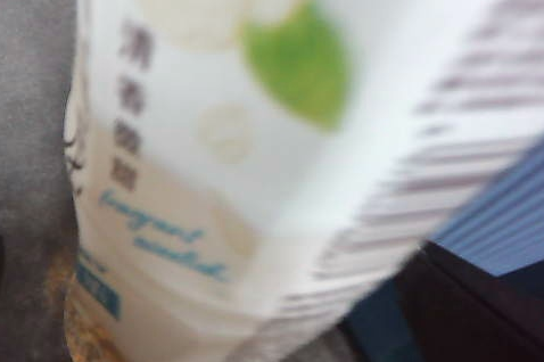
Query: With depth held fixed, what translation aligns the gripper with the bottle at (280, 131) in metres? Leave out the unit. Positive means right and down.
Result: [0.006, -0.055]
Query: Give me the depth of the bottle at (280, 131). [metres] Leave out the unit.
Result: 0.043
